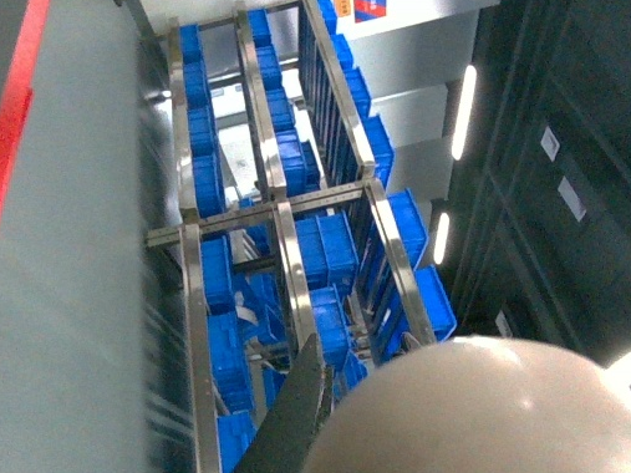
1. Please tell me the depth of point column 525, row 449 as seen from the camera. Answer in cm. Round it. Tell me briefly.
In this image, the depth of point column 525, row 449 is roughly 7 cm.
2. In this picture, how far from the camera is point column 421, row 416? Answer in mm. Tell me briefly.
The distance between the lens and point column 421, row 416 is 77 mm.
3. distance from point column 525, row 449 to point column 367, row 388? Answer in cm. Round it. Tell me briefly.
Point column 525, row 449 and point column 367, row 388 are 3 cm apart.
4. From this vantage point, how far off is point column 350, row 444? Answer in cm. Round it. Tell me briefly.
Point column 350, row 444 is at a depth of 8 cm.
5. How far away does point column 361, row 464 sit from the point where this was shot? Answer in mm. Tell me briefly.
Point column 361, row 464 lies at roughly 74 mm from the camera.
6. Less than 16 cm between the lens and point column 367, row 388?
Yes
